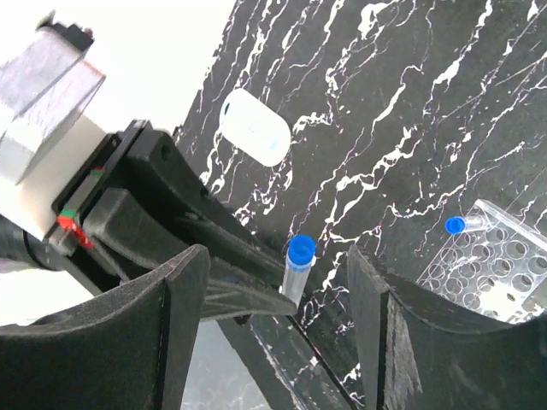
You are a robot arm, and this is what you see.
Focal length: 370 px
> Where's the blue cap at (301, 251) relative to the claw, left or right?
Right
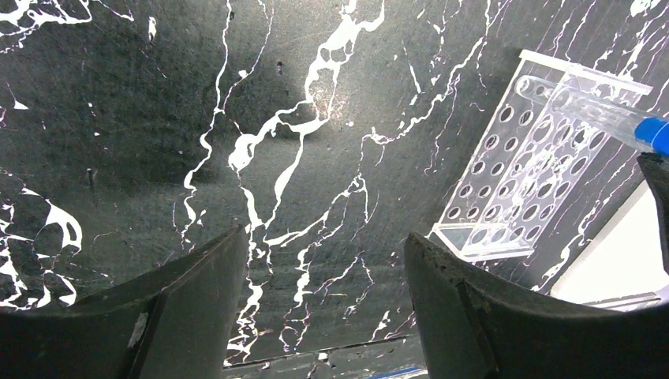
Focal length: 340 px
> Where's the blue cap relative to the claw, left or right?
Right
